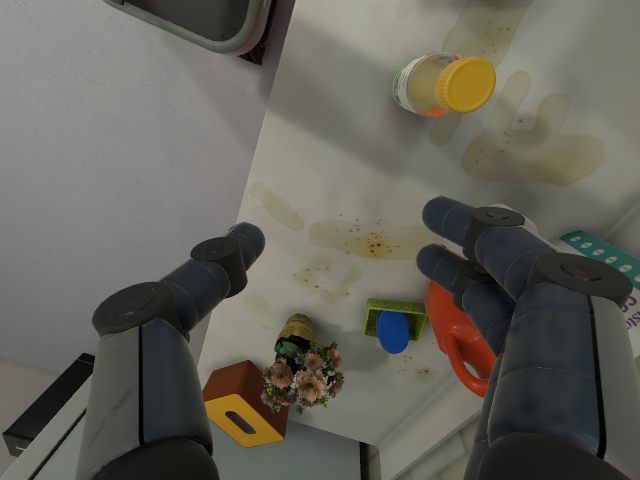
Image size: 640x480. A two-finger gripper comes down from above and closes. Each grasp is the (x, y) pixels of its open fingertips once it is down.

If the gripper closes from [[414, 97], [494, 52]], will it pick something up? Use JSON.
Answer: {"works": true}

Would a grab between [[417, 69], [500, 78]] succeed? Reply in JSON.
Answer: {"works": true}

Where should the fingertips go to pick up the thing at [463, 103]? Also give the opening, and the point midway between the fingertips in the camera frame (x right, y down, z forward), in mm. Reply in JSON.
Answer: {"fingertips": [[446, 124], [464, 43]], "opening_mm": 59, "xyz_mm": [112, -127, 230]}

